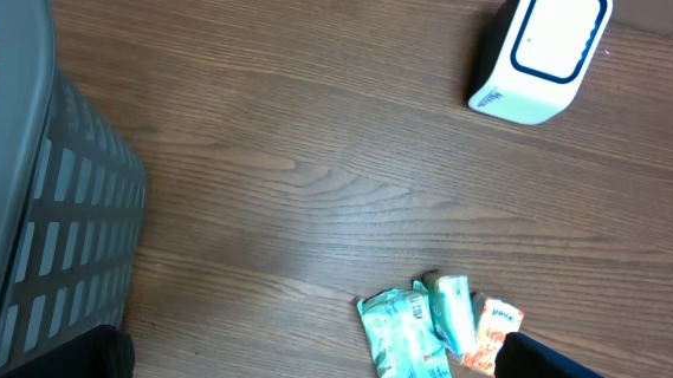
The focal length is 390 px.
Query: how far is the grey slatted basket located at column 13, row 118 in front of gripper along the direction its pointing
Roughly is fine.
Result: roughly 6 cm
Query: Operator question: is the grey slatted basket located at column 13, row 118 to the gripper's left in this view? True or false?
Result: true
Query: In the hand cam, gripper up or down to aim squarely at the grey slatted basket located at column 13, row 118?
Result: up
